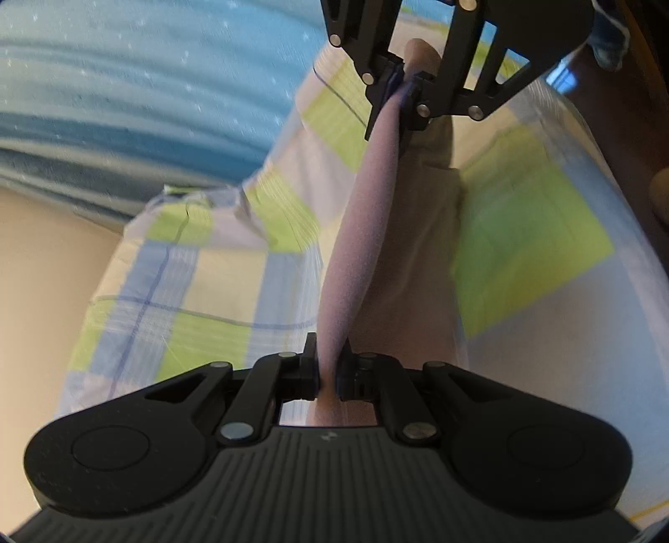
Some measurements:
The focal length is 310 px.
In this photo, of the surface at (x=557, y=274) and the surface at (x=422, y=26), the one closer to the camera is the surface at (x=557, y=274).
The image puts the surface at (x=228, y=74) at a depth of 0.59 meters.
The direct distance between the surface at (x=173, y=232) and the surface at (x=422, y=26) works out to 0.65 meters.
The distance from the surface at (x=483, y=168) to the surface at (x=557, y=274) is 0.14 meters.
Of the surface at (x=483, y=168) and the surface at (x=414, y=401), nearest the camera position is the surface at (x=414, y=401).
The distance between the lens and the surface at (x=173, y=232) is 0.65 meters.
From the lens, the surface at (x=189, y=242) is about 0.64 meters away.
